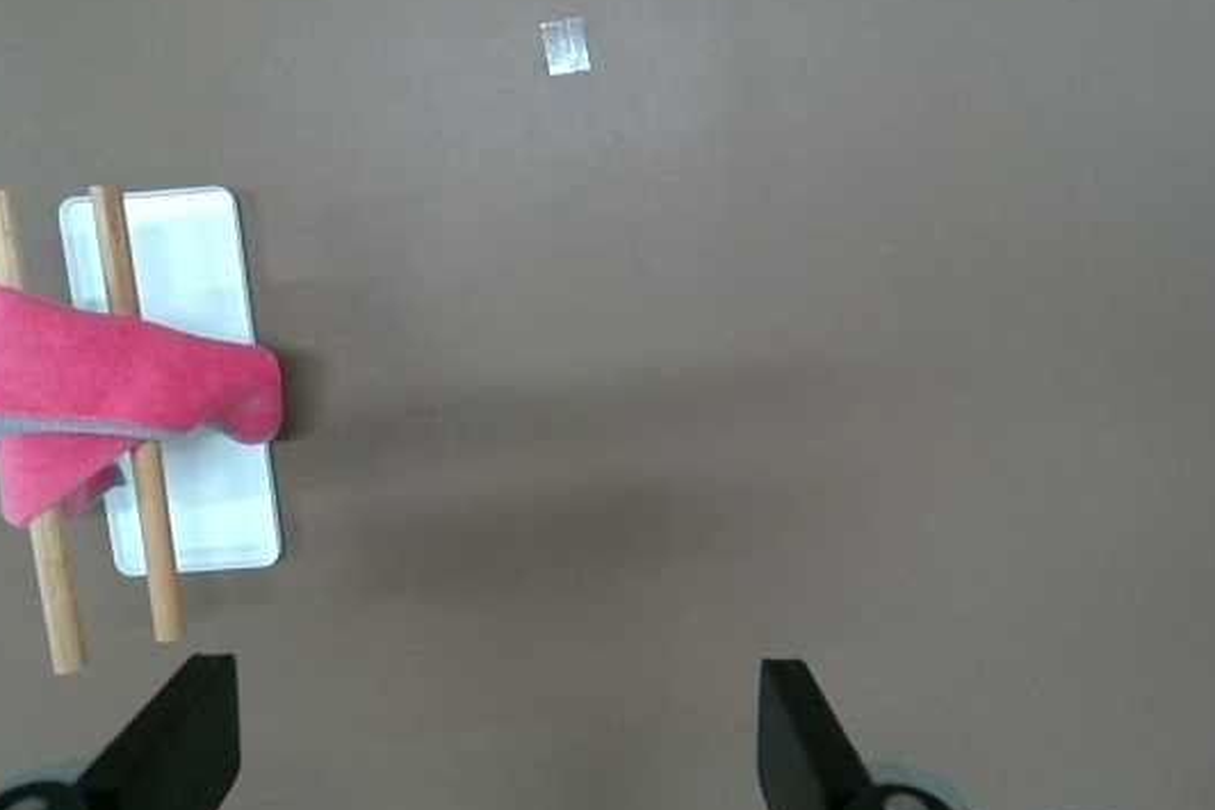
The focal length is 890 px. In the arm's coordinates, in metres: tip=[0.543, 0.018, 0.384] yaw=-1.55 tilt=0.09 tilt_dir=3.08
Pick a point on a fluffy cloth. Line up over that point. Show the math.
Fluffy cloth: at (67, 386)
Spot straight below the gripper: (547, 327)
Gap right in the image: about -0.223 m
Gap up in the image: about -0.001 m
Image right, in the arm's axes = (cos(yaw), sin(yaw)) = (cos(-1.55), sin(-1.55)) = (0.021, -1.000)
Image up, in the arm's axes = (-sin(yaw), cos(yaw)) = (1.000, 0.021)
Move = gap right * image right + gap up * image up = -0.223 * (0.021, -1.000) + (-0.001) * (1.000, 0.021) = (-0.006, 0.223) m
Goal = tip + move = (0.543, 0.018) + (-0.006, 0.223) = (0.537, 0.241) m
Length of the move = sqrt((-0.006)^2 + 0.223^2) = 0.223 m
Lined up to begin with (within 0.02 m)? 0.223 >= 0.02, so no
